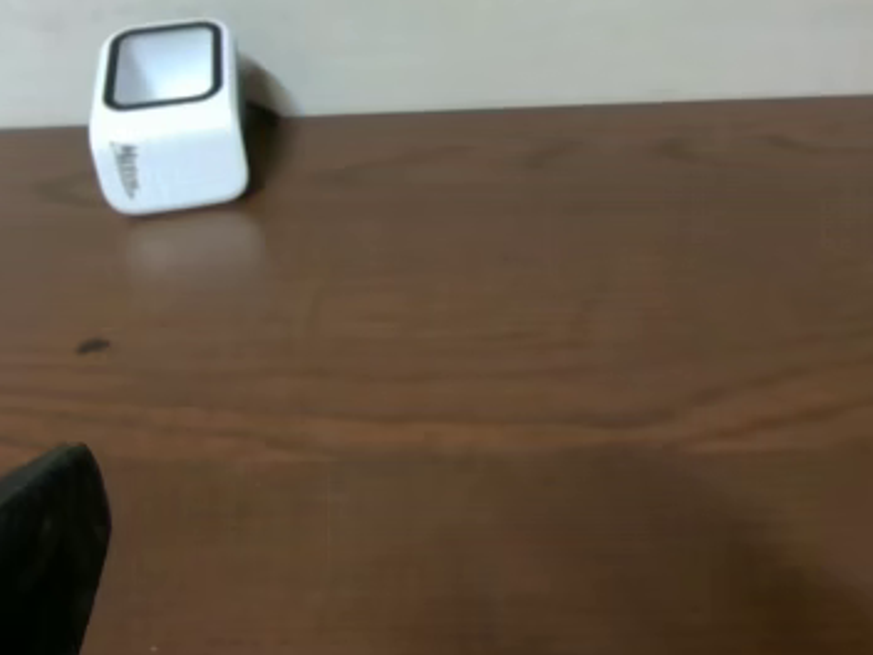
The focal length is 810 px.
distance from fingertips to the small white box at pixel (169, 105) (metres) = 0.440
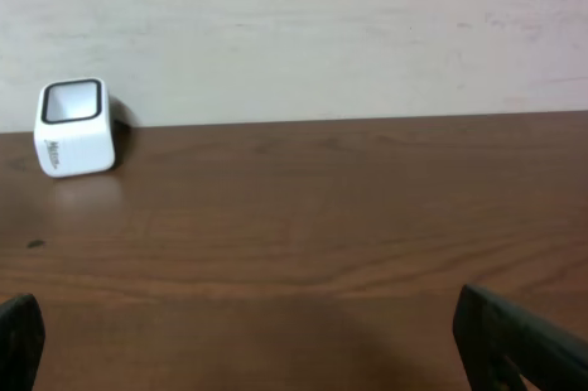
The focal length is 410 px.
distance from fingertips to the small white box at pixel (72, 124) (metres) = 0.434
